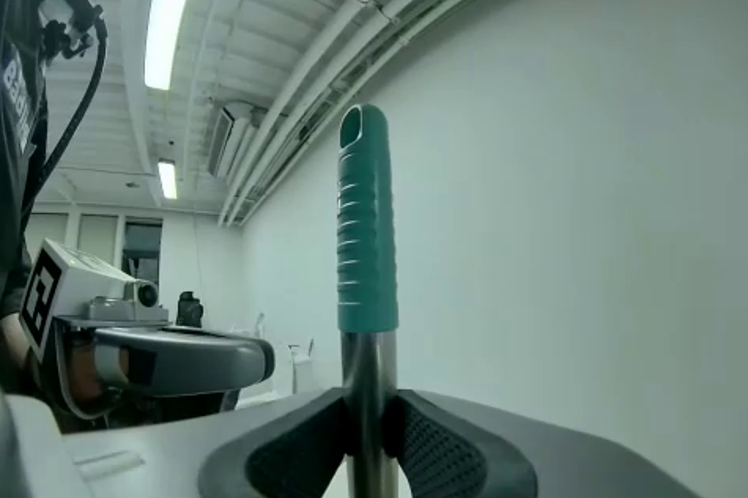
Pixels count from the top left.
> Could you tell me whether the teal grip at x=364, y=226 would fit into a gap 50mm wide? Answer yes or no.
Yes
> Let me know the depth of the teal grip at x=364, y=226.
Roughly 9.6cm
